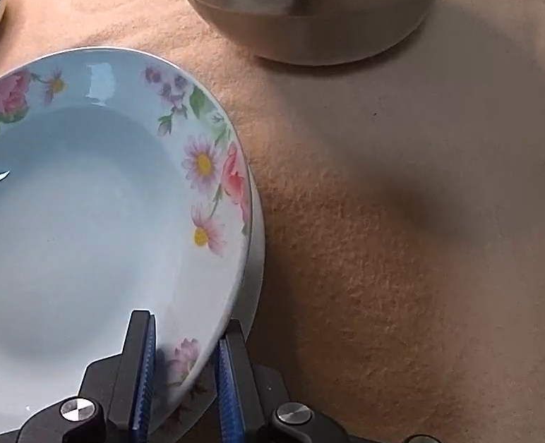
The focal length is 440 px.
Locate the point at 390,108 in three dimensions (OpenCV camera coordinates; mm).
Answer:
(60, -54, 206)

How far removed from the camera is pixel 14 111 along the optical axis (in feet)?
0.570

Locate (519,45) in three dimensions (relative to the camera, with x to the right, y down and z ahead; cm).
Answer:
(15.1, -9.9, 21.2)

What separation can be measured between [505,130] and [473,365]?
0.370 feet

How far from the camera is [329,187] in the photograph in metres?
0.193

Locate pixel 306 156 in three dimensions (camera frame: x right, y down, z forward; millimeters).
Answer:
(16, -30, 201)

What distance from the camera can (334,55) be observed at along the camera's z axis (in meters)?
0.185

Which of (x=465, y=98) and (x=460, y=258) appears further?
(x=465, y=98)

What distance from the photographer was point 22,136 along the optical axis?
6.94 inches

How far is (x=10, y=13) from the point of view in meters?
0.306

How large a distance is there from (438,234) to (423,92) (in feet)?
0.248

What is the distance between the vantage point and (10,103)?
17.2 cm

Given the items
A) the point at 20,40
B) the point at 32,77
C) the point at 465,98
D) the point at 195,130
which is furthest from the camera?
the point at 20,40

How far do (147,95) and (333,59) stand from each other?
0.284ft

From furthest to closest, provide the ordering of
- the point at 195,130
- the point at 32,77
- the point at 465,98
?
the point at 465,98
the point at 32,77
the point at 195,130

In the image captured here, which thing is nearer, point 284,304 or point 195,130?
point 195,130

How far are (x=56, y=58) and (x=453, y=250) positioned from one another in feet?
0.629

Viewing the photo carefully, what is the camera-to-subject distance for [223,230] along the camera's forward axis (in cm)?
13.1

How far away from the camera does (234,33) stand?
0.184 metres

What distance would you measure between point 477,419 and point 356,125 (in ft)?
0.464

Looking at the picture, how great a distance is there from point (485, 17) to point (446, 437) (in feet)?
0.739

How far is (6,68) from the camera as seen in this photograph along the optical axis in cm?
26.9
